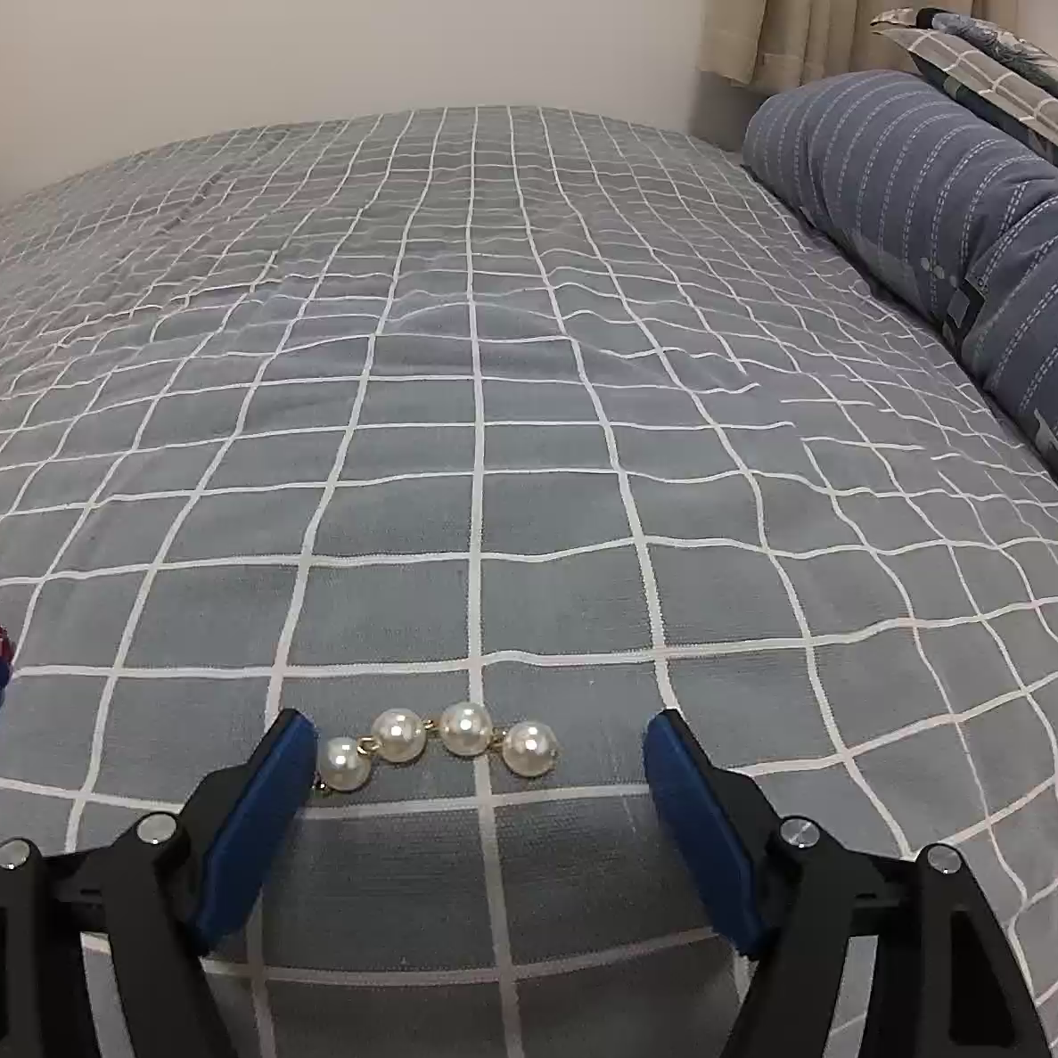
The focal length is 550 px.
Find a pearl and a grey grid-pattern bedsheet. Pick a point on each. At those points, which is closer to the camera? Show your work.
Pearl: at (468, 725), depth ≈ 11.3 cm
Grey grid-pattern bedsheet: at (344, 420), depth ≈ 20.2 cm
Depths: 11.3 < 20.2
Closer to the camera: pearl
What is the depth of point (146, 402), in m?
0.21
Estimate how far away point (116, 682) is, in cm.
12.1
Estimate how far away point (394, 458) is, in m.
0.19
